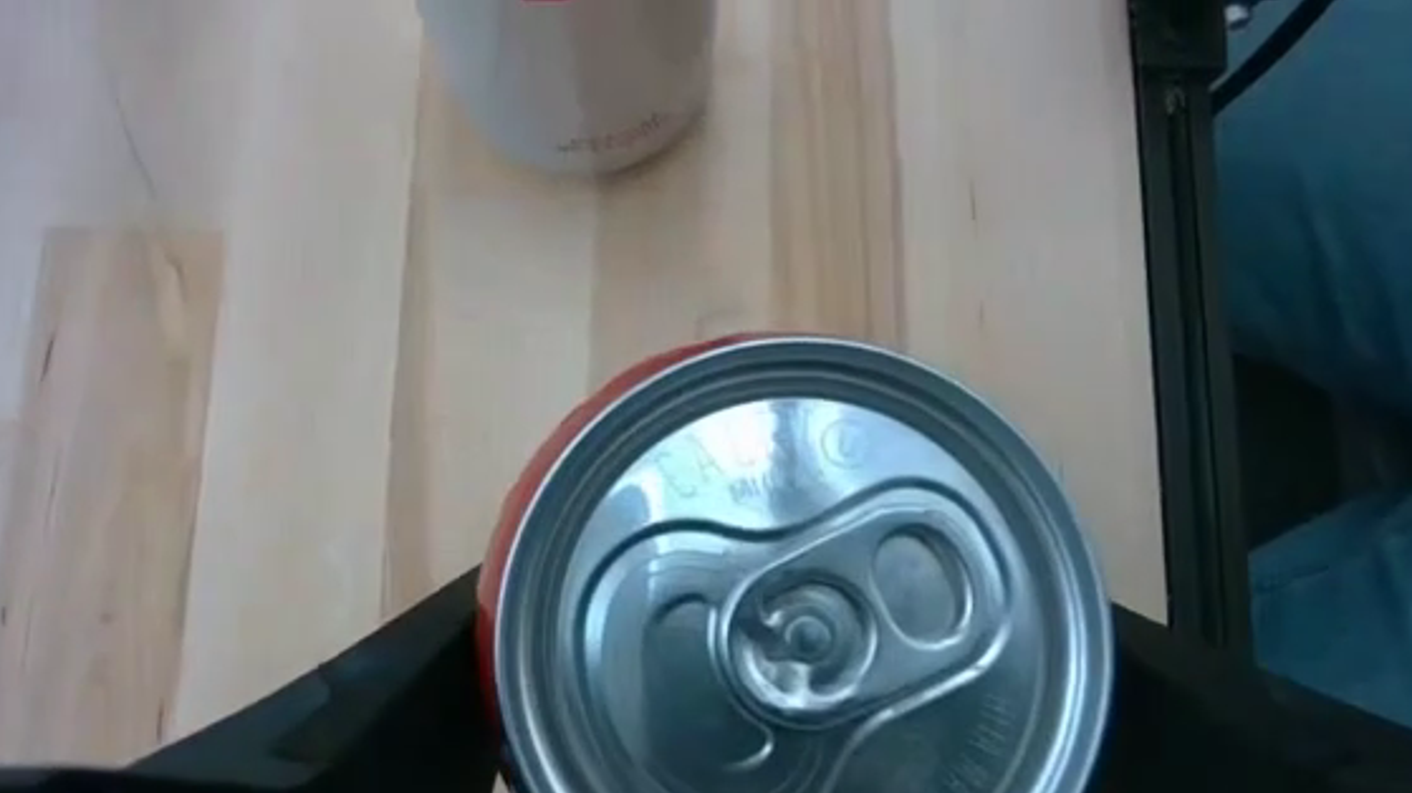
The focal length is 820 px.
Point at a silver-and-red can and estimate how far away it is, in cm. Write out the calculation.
Location: (796, 607)
Opposite edges: (483, 620), (1107, 620)
Apparent size = 1107 - 483 = 624 px
Physical size ~ 6.1 cm
Distance = focal length * physical size / apparent size = 820 * 6.1 / 624 = 8.0 cm
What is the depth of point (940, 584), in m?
0.08
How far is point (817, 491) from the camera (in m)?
0.08
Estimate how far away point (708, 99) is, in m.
0.21
